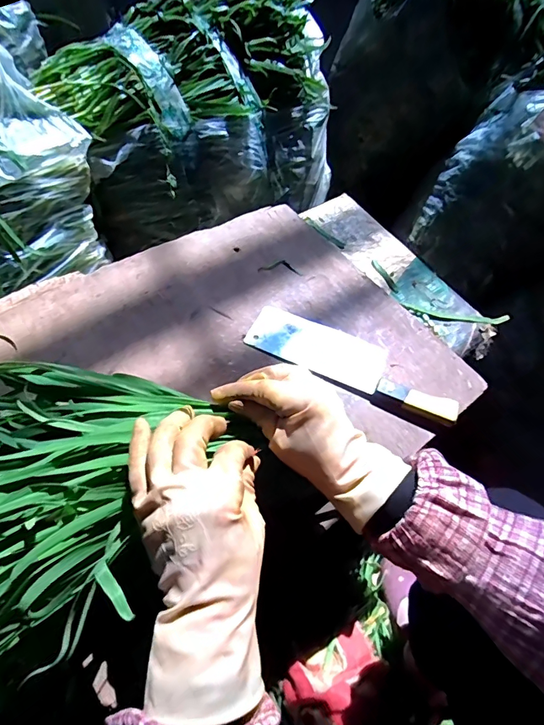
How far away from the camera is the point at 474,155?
2.622 feet

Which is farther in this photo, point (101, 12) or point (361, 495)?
point (101, 12)

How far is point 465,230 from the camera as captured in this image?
82.3 centimetres

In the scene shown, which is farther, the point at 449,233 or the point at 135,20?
the point at 449,233

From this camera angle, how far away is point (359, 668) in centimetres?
58.8

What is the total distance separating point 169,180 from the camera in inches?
28.87

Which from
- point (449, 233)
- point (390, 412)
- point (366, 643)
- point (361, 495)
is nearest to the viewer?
point (361, 495)

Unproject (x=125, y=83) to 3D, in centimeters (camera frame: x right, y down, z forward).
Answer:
(-23.0, -44.0, 66.0)

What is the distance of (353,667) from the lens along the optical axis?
0.586 meters

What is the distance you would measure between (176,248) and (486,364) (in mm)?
611

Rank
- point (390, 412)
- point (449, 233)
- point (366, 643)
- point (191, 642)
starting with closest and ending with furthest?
point (191, 642) < point (390, 412) < point (366, 643) < point (449, 233)

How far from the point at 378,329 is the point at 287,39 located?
581 mm

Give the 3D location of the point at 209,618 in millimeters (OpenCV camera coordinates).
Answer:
(-39, 158, 260)

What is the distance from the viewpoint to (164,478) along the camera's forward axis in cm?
28.3

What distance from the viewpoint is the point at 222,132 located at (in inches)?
28.58

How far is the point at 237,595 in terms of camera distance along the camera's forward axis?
10.54 inches

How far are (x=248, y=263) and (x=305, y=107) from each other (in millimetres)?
405

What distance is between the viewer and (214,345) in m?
0.541

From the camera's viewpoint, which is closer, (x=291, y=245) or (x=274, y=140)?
(x=291, y=245)

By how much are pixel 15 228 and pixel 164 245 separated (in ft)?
0.660

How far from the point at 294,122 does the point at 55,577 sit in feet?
2.658

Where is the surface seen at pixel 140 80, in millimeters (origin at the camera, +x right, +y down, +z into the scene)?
(-210, -450, 671)

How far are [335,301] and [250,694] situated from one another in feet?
1.470
